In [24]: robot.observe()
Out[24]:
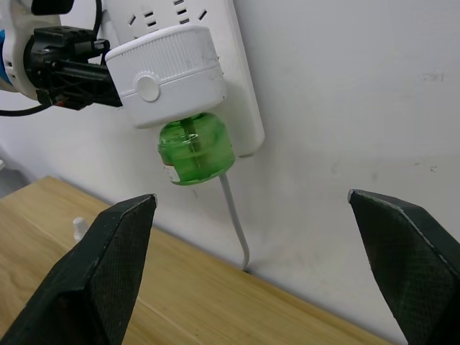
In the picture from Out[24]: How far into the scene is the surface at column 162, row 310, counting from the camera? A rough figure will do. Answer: 0.34 metres.
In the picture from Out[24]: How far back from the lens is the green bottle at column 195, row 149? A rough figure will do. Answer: 0.16 metres.
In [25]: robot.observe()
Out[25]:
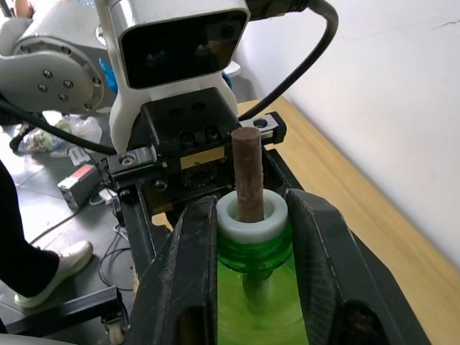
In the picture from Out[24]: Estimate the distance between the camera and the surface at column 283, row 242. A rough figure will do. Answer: 0.35 metres.
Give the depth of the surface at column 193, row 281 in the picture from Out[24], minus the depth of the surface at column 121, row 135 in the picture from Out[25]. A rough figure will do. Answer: 0.22 metres.
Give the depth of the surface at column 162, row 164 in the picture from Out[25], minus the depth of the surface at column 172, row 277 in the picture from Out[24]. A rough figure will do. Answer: -0.25 metres.
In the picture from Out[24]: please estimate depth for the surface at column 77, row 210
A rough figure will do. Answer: 0.55 metres.
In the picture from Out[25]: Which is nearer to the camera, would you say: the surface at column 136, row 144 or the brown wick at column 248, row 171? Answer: The brown wick at column 248, row 171.
